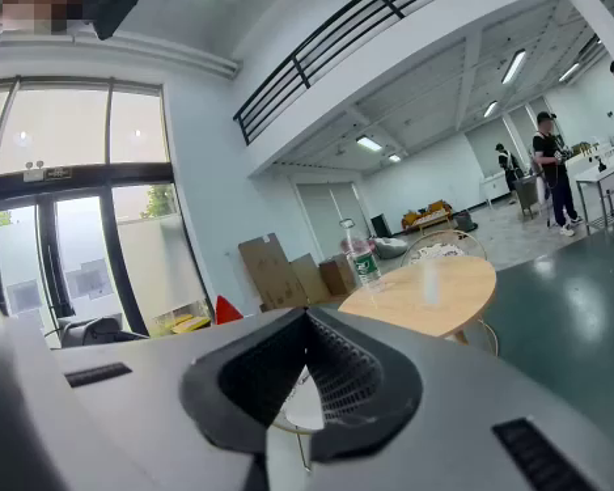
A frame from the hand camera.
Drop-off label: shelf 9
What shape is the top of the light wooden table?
The tabletop is rounded.

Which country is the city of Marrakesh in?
Morocco

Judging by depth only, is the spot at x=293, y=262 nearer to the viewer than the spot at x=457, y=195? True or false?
True

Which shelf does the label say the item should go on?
Shelf 9

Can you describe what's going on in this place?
This is a tilted, wide-angle view of a bright, high-ceilinged room with white walls and tall glass doors. A bottle stands on a light wooden table, with cardboard leaning against the wall behind it. Two people in dark clothes and caps are standing further back on the right, and part of a dark gripper fills the foreground.

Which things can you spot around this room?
I can see a wooden table, a clear bottle, cardboard, a chair, glass doors, ceiling lights, a black railing and people in dark clothes.

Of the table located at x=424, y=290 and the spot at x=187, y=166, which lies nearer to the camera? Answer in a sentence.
It looks like the table located at x=424, y=290 is nearer.

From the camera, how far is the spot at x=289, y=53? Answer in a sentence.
The spot at x=289, y=53 sits about 2.16 m away.

